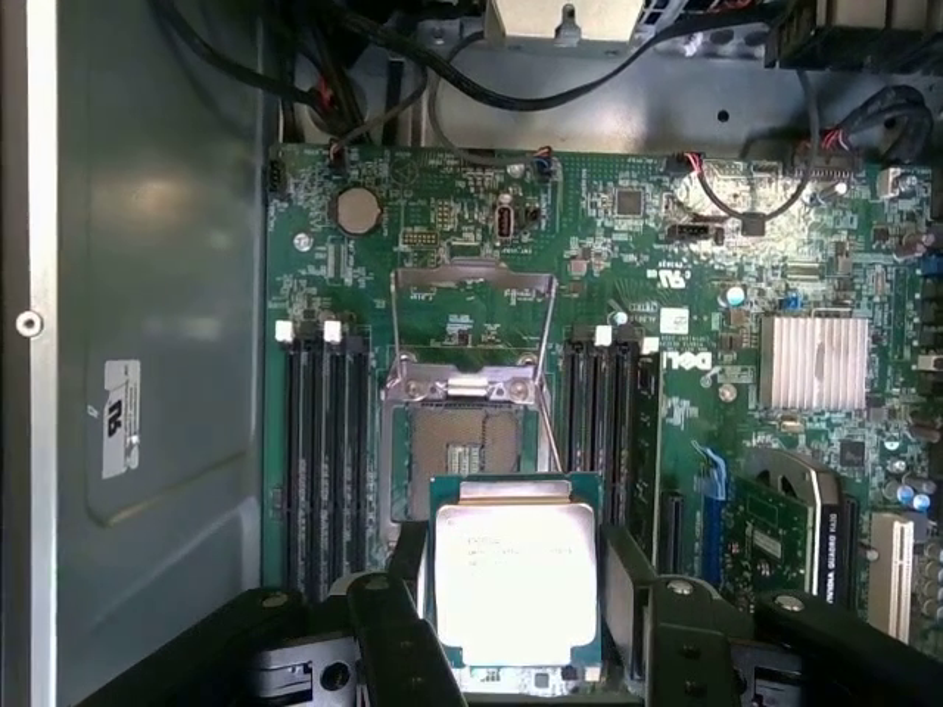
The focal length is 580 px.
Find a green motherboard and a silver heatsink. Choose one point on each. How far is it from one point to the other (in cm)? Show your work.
Green motherboard: at (678, 486), depth ≈ 26.9 cm
Silver heatsink: at (815, 360), depth ≈ 25.8 cm
Gap across the image ≈ 8.3 cm
Depth gap = 26.9 - 25.8 = 1.1 cm
Straight-line distance = √(gap across the image² + depth gap²) = √(8.3² + 1.1²) = 8.4 cm
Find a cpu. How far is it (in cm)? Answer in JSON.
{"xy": [512, 582], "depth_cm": 13.5}
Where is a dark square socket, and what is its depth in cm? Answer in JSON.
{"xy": [464, 447], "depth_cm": 25.7}
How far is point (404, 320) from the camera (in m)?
0.26
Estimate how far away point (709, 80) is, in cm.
27.6
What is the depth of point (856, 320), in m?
0.26
